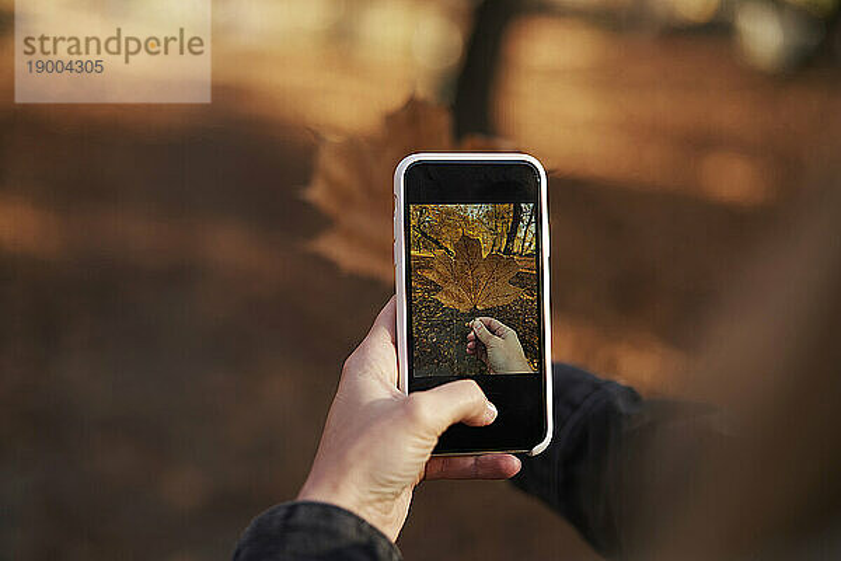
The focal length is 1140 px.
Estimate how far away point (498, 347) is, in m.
0.56
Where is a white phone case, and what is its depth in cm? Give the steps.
Location: (402, 264)
Edges: (433, 154), (531, 455)
Size in pixels = √((531 − 433)² + (455 − 154)²) = 317 px
Real size ≈ 15.2 cm
Depth = focal length × real size ÷ size in pixels = 1140 × 15.2 ÷ 317 = 54.7 cm
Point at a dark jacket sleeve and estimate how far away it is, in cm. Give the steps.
Location: (606, 456)
Edges: (579, 532), (630, 387)
Size in pixels = √((630 − 579)² + (532 − 387)²) = 154 px
Real size ≈ 10.9 cm
Depth = focal length × real size ÷ size in pixels = 1140 × 10.9 ÷ 154 = 80.7 cm
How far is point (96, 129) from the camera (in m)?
0.79
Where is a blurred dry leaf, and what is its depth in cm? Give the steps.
Location: (372, 184)
Edges: (321, 254), (438, 107)
Size in pixels = √((438 − 321)² + (254 − 107)²) = 188 px
Real size ≈ 13.2 cm
Depth = focal length × real size ÷ size in pixels = 1140 × 13.2 ÷ 188 = 80.0 cm
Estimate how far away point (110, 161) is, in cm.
79.2
